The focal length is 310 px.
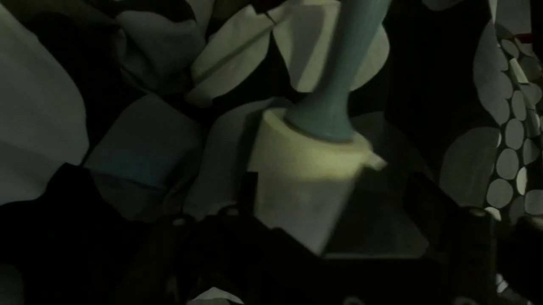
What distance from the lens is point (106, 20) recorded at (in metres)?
0.169

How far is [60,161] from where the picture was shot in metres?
0.164

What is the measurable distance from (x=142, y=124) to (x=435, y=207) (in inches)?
6.09

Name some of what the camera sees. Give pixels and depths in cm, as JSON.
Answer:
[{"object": "lint roller", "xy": [305, 169], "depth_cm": 15.9}, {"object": "blue-grey handle", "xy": [345, 63], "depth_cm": 14.5}]

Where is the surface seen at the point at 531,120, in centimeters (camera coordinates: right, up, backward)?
(38.3, 5.0, -46.4)

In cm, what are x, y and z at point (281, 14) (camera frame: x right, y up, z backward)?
(0.5, 8.9, -19.8)

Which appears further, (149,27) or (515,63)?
(515,63)

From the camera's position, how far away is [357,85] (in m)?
0.208

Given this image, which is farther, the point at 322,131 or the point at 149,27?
the point at 149,27

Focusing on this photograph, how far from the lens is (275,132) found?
0.527 feet

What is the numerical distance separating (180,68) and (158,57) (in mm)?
18

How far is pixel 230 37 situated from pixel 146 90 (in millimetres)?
63

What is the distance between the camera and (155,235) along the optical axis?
0.338ft

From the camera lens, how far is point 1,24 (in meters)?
0.131

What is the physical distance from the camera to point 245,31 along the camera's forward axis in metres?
0.200

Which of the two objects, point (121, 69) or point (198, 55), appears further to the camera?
point (198, 55)

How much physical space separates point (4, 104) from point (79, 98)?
0.097 feet

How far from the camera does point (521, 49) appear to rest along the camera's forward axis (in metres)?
0.514
